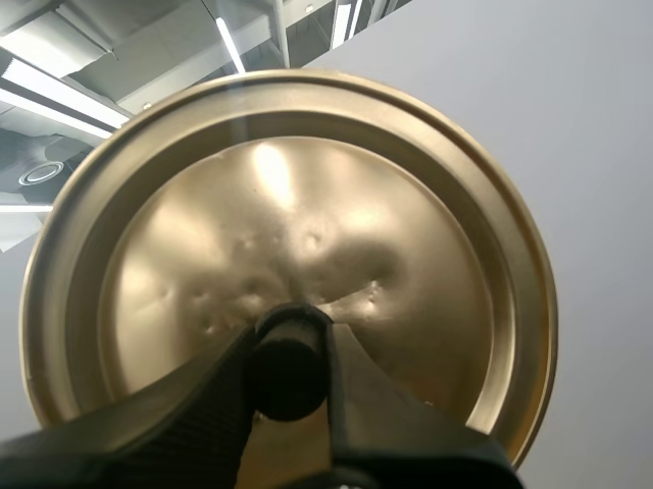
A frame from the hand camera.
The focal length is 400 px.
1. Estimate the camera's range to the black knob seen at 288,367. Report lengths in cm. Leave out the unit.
10.6
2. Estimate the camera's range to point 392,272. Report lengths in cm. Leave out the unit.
15.7
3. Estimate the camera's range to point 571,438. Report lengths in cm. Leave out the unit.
36.3
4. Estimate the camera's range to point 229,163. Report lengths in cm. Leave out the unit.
15.7
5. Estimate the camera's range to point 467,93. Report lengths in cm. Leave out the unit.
35.5
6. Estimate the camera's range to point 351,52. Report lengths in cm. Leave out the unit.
34.7
